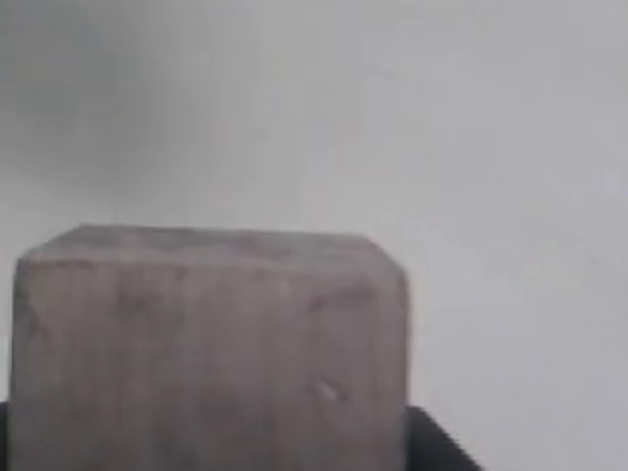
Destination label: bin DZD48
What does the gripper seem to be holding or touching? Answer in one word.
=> Block
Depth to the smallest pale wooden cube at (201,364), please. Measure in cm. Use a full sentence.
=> The camera is separated from the smallest pale wooden cube at (201,364) by 8.7 centimetres.
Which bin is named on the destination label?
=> Bin DZD48
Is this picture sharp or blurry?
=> Blurry, with soft detail
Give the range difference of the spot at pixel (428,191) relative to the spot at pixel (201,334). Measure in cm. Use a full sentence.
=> How much farther the spot at pixel (428,191) is than the spot at pixel (201,334) from the camera: 8.5 centimetres.
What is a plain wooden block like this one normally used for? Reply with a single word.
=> Building
